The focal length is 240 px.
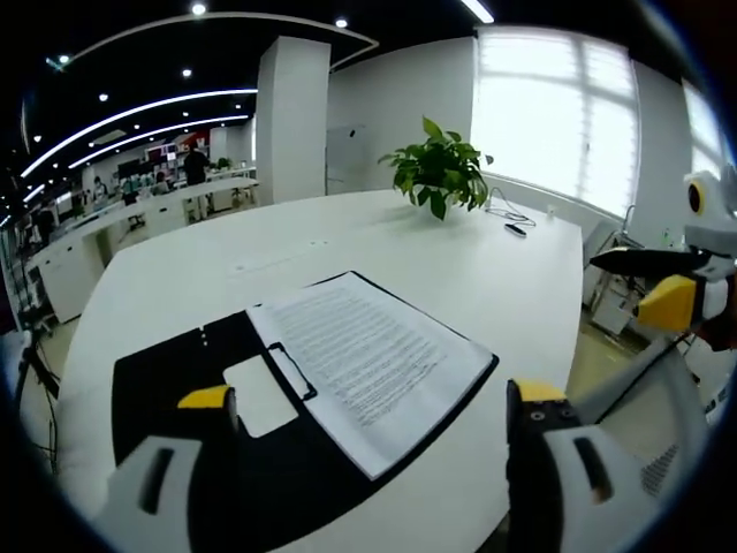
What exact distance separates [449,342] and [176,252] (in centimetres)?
74.3

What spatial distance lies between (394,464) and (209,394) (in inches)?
6.81

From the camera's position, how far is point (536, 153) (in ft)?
5.458

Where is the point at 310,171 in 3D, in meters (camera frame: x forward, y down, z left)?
(2.764, -1.314, 0.761)

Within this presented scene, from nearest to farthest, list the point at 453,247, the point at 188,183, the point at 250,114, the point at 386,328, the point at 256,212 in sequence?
the point at 386,328, the point at 453,247, the point at 256,212, the point at 188,183, the point at 250,114

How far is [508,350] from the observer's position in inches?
11.70

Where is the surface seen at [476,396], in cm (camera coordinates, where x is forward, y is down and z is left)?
(23.5, 13.8, -12.0)

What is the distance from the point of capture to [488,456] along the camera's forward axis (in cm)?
16.7

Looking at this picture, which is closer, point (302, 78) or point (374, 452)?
point (374, 452)

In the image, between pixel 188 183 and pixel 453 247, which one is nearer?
pixel 453 247

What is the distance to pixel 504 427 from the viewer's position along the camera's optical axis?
0.193 metres

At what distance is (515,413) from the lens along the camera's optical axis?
0.257 ft

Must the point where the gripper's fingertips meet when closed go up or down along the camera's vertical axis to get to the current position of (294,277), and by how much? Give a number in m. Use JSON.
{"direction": "up", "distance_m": 0.057}

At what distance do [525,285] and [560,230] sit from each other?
90.8cm

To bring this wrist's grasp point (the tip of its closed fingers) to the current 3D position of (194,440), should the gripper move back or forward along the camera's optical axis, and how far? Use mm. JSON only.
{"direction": "back", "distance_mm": 65}

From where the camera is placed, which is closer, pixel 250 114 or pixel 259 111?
pixel 259 111

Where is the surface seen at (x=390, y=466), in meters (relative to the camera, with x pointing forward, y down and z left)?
(0.164, 0.165, -0.017)

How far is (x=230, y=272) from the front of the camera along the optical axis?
463 mm

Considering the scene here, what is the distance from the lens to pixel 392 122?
2662mm

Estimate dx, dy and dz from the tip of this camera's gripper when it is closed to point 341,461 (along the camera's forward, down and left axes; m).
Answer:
(0.056, 0.108, 0.031)

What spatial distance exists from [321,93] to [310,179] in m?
1.143

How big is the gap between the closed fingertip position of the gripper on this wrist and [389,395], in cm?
13.1

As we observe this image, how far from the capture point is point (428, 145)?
0.780 metres

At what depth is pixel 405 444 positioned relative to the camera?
0.589 ft

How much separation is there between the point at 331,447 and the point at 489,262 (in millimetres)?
548

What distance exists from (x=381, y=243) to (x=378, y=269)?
0.143 meters

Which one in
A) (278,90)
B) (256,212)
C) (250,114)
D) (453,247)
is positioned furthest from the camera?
(250,114)
